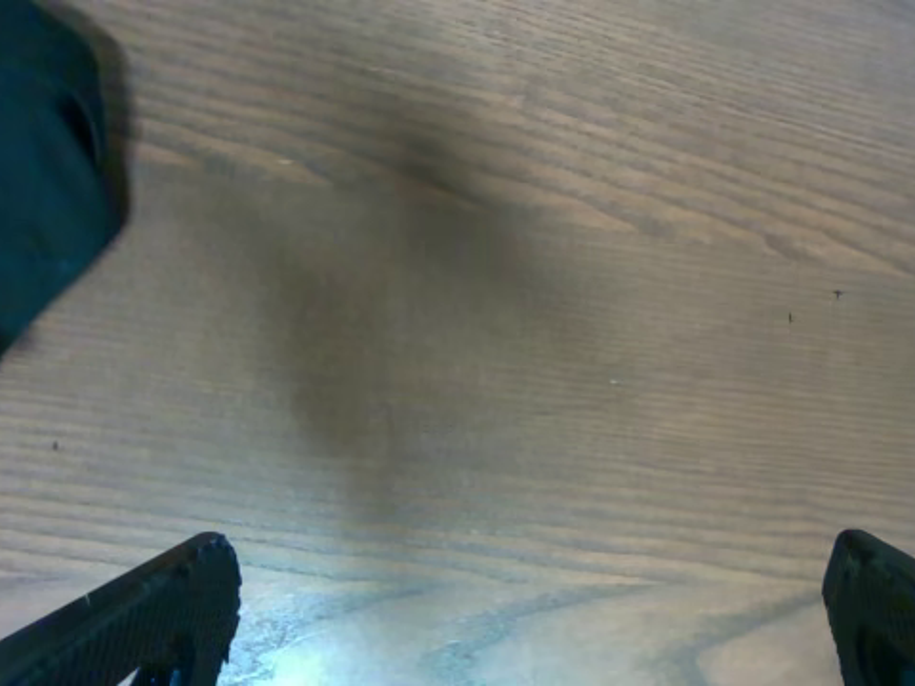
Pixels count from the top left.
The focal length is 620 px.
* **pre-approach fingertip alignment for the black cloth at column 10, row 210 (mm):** left by 194, up by 15
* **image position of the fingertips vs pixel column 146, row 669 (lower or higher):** higher
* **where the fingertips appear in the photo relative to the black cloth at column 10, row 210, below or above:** below
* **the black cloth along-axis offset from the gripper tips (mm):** 161
